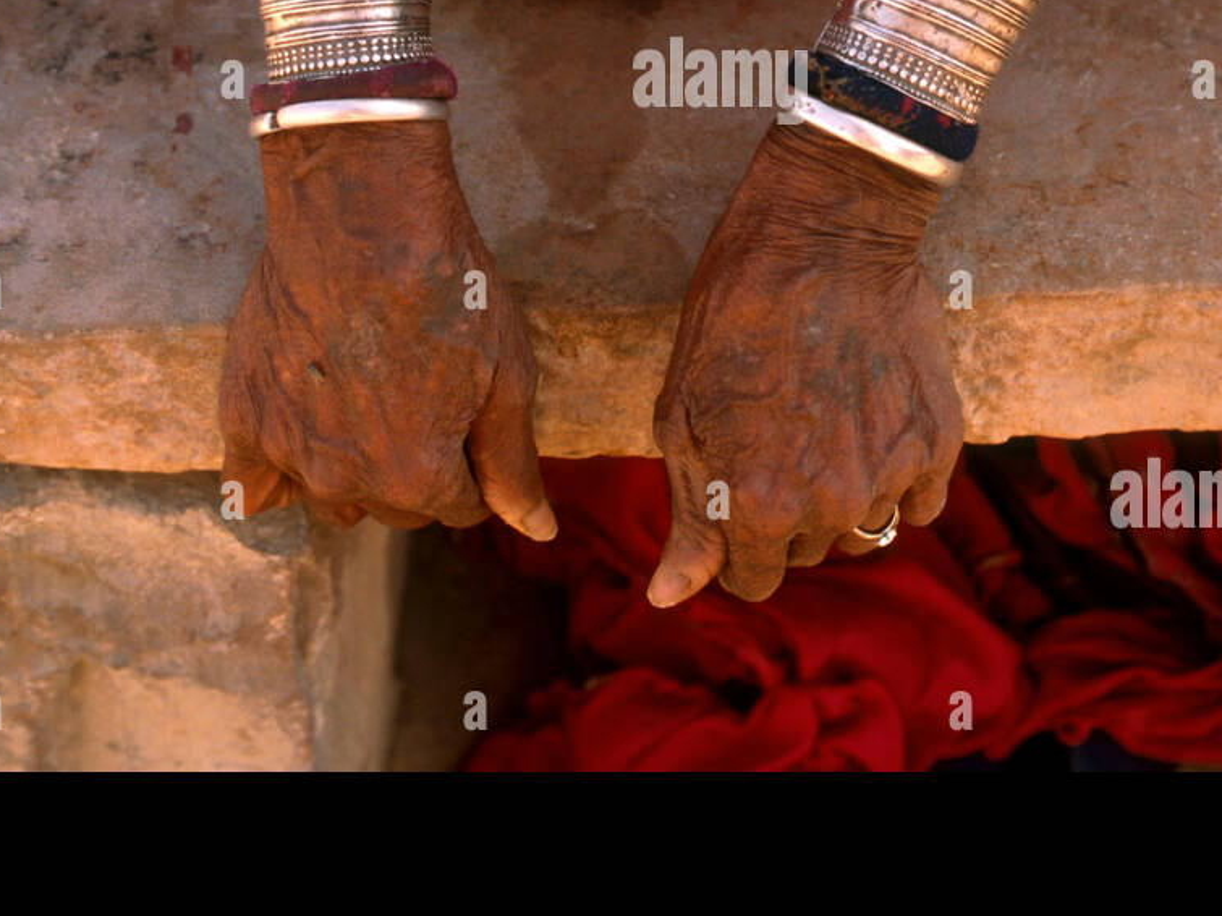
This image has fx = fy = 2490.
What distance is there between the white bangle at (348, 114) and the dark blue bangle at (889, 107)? The 3D distance between the white bangle at (348, 114) and the dark blue bangle at (889, 107) comes to 175 millimeters.
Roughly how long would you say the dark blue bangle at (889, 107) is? Physically, the dark blue bangle at (889, 107) is about 59 millimeters in length.
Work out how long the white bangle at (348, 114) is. The maximum extent of the white bangle at (348, 114) is roughly 63 millimeters.
